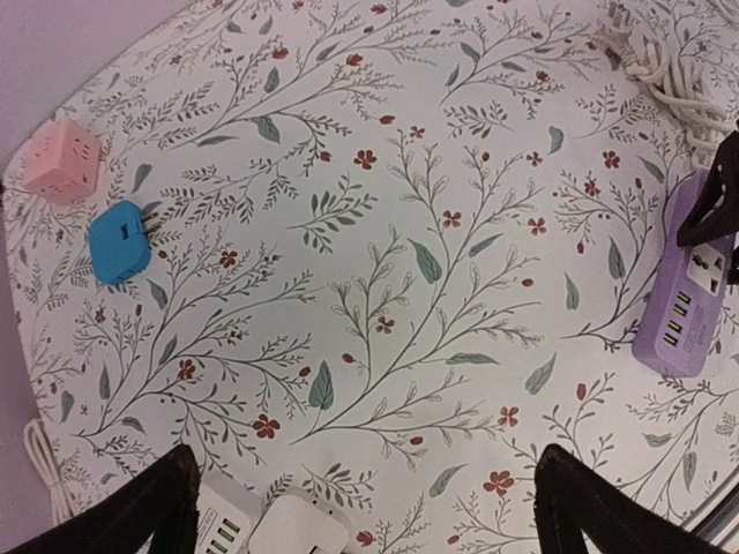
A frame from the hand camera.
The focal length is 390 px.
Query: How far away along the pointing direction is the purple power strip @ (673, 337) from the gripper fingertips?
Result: 10.3 centimetres.
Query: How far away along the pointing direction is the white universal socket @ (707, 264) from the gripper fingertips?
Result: 12.8 centimetres.
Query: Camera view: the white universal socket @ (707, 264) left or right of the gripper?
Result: Right.
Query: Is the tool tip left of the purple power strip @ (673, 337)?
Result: Yes.
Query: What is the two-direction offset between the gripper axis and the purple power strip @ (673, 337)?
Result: Right by 20.2 centimetres; down by 3.7 centimetres.
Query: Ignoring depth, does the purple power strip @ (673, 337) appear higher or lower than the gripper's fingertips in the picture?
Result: Higher.
